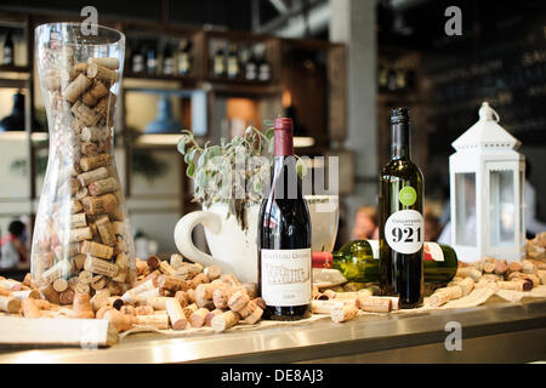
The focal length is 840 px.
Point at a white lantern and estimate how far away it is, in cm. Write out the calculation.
Pixel: (487, 192)
Opposite edges: (484, 102), (489, 256)
Size in the image = √((489 - 484)² + (256 - 102)²) = 154 px
Physical size ≈ 29.1 cm
Distance = focal length · physical size / size in the image = 840 · 29.1 / 154 = 158.7 cm
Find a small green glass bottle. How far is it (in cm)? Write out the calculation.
Pixel: (369, 262)
Opposite edges: (313, 260), (456, 263)
Size in the image = √((456 - 313)² + (263 - 260)²) = 143 px
Physical size ≈ 24.1 cm
Distance = focal length · physical size / size in the image = 840 · 24.1 / 143 = 141.6 cm
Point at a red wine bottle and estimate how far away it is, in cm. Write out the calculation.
Pixel: (284, 237)
Opposite edges: (284, 118), (286, 319)
Size in the image = √((286 - 284)² + (319 - 118)²) = 201 px
Physical size ≈ 29.4 cm
Distance = focal length · physical size / size in the image = 840 · 29.4 / 201 = 122.9 cm
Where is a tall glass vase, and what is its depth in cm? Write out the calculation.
Pixel: (80, 166)
Opposite edges: (78, 23), (83, 292)
Size in the image = √((83 - 78)² + (292 - 23)²) = 269 px
Physical size ≈ 40.6 cm
Distance = focal length · physical size / size in the image = 840 · 40.6 / 269 = 126.8 cm
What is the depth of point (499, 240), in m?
1.600
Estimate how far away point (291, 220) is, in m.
1.239
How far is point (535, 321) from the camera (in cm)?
128.4
